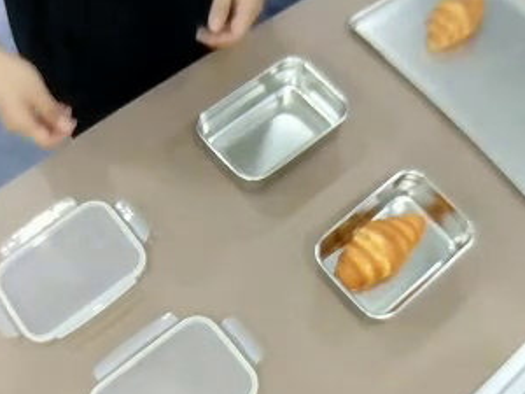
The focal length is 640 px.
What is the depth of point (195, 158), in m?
0.855
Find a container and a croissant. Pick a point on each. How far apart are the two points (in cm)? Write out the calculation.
Container: pixel (286, 109), depth ≈ 87.7 cm
Croissant: pixel (384, 244), depth ≈ 74.2 cm
Difference across the image ≈ 21.8 cm
Depth difference = 87.7 - 74.2 = 13.5 cm
Total distance = √(difference across the image² + depth difference²) = √(21.8² + 13.5²) = 25.6 cm
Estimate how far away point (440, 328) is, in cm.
75.0
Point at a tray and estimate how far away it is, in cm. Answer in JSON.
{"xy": [520, 90], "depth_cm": 86.7}
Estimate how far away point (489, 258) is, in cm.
77.8
